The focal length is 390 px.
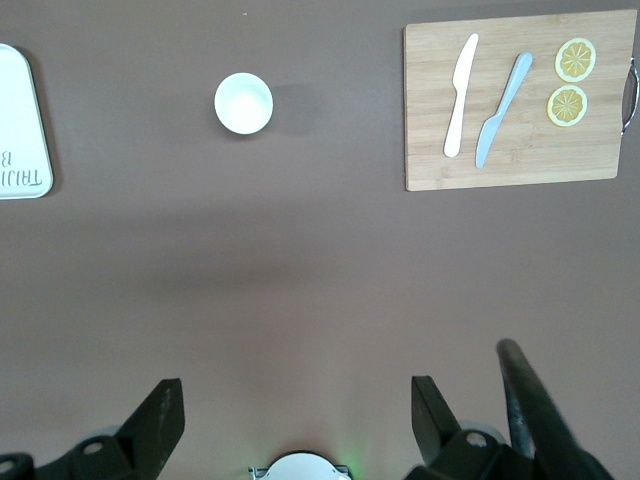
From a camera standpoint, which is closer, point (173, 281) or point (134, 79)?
point (134, 79)

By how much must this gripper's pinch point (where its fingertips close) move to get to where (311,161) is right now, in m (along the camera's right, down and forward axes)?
(-0.006, -0.184, 0.438)

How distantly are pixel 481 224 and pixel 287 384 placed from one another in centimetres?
43.3

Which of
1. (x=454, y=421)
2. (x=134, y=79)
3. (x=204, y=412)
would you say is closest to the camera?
(x=454, y=421)

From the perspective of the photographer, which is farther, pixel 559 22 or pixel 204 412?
pixel 204 412

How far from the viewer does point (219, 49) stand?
1.846ft

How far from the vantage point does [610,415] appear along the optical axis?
71.2cm

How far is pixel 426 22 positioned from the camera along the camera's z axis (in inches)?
21.89

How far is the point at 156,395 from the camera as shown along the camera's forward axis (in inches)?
5.21

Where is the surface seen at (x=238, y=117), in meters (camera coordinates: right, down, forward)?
(-0.114, -0.169, 0.526)

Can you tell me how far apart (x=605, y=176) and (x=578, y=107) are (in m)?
0.120

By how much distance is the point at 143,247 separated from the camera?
631 mm

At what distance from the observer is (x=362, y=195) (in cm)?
61.4

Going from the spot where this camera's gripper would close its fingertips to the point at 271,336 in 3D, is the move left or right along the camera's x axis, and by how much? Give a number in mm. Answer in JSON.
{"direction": "left", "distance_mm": 77}

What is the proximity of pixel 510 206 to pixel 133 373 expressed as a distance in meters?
0.706

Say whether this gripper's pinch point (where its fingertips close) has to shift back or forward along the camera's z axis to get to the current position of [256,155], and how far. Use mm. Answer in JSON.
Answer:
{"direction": "forward", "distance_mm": 435}

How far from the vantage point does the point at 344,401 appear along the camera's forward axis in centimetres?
70.1

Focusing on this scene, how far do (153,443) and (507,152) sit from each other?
2.005 feet

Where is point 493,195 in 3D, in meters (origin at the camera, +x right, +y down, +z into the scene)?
(0.273, -0.074, 0.616)

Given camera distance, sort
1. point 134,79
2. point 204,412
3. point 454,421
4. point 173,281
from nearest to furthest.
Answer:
1. point 454,421
2. point 134,79
3. point 173,281
4. point 204,412

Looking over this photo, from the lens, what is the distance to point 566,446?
0.314ft

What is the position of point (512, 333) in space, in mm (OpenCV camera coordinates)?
(332, 161, 672)

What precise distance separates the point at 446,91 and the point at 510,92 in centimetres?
9.5

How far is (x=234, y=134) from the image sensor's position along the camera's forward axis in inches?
23.27

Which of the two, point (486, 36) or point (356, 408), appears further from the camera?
point (356, 408)

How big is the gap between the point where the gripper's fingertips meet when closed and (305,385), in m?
0.565

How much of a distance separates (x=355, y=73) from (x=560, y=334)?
0.562 m
